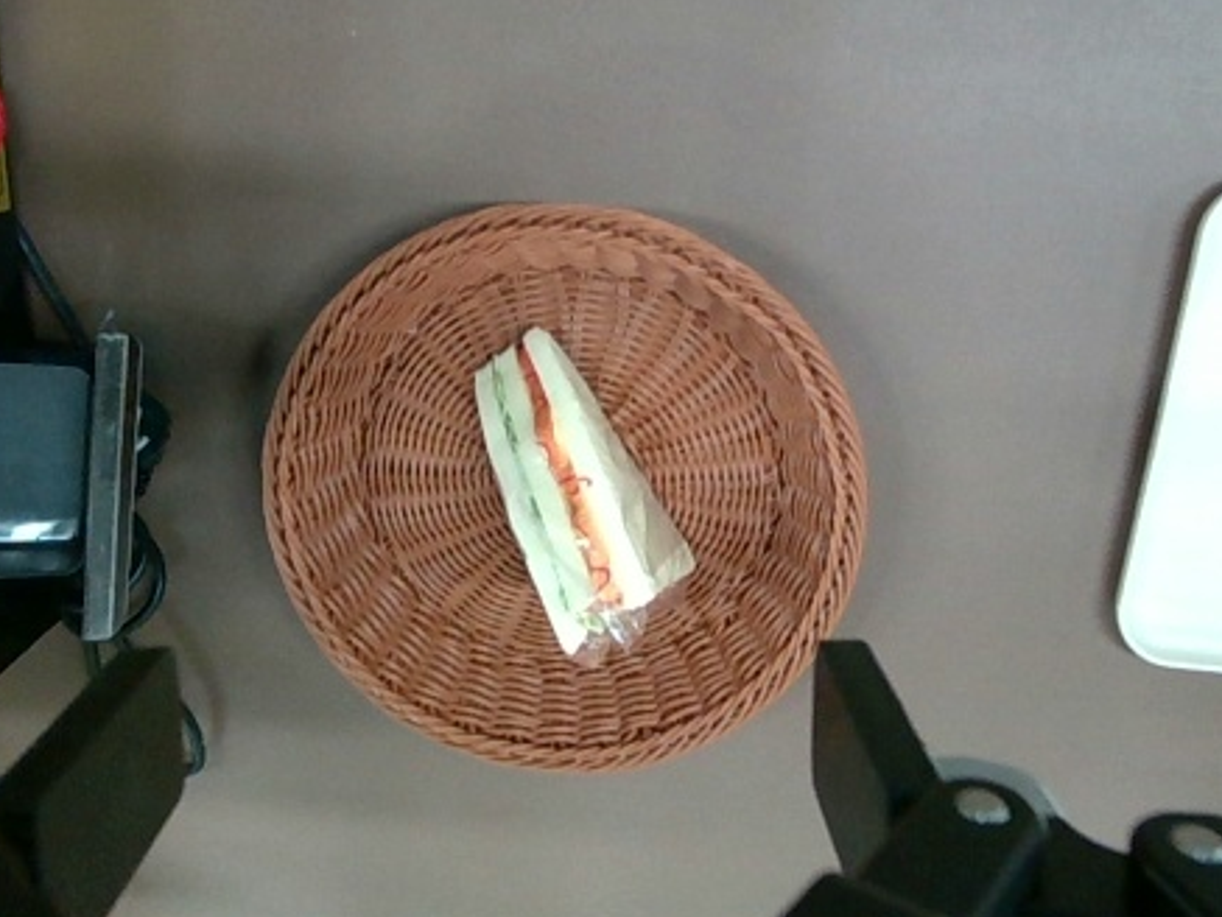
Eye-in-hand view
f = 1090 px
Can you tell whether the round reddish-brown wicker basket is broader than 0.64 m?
No.

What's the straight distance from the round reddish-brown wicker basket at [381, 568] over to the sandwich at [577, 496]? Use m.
0.156 m.

